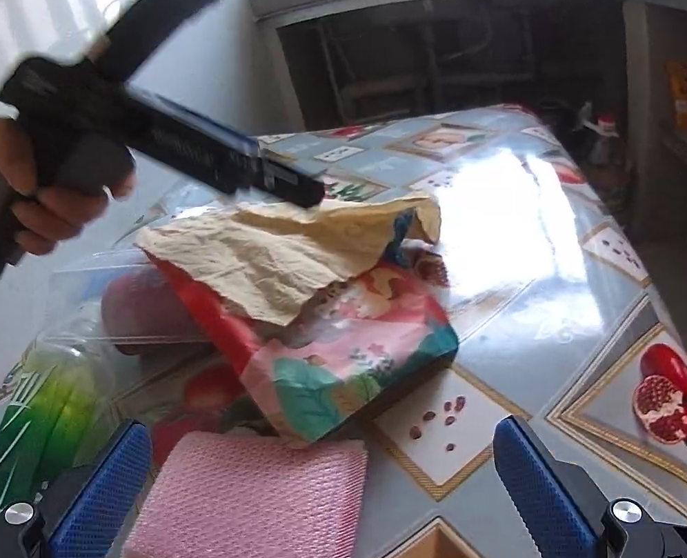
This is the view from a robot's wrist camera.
**how far away is the point at x=556, y=21 from the camera in this shot
Answer in centimeters. Just the number.**
107.3

**Need to know the nearer one: the point at x=87, y=386 or the point at x=216, y=73.**
point at x=87, y=386

**Distance of the point at x=305, y=106 relative to the point at x=192, y=311? Answer in centimeters. Just the number.**
118.6

**Distance of the point at x=305, y=106 from the lens? Answer in centimeters. Just the number.**
126.1

**I want the one farther from the camera, the point at x=676, y=420 or the point at x=279, y=143.**
point at x=279, y=143

**For the log: distance between the point at x=216, y=73 and the point at x=676, y=420? Answer in centimeters. Just the number.**
95.8

